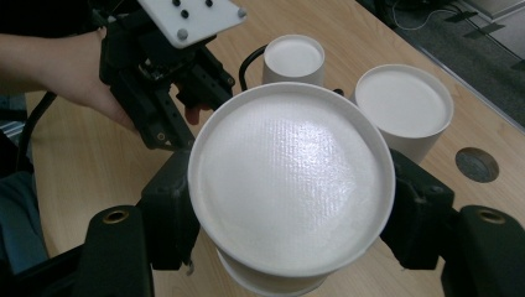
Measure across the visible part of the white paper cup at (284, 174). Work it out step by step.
Actual span: about 5.7 cm
Endpoints: (234, 98), (345, 265)
Span in the image = sqrt((345 - 234)^2 + (265 - 98)^2) = 201 px
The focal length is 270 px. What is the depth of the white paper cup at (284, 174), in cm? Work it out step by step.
Depth = focal length * actual span / span in the image = 270 * 5.7 / 201 = 7.7 cm
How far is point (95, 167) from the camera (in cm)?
37.0
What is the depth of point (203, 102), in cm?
22.8
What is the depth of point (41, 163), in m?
0.38
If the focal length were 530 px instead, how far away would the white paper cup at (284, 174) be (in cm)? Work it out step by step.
Depth = focal length * actual span / span in the image = 530 * 5.7 / 201 = 15.0 cm
